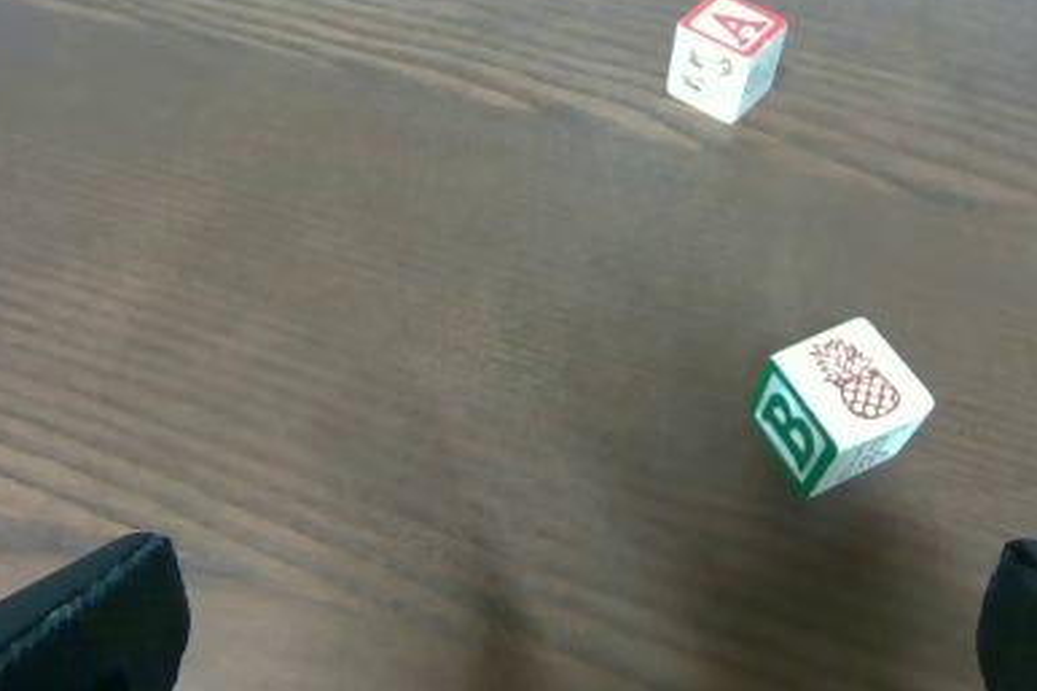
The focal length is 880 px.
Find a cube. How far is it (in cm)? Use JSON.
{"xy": [842, 399], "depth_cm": 21.1}
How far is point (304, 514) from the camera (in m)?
0.216
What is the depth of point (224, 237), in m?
0.270
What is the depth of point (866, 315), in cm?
26.7
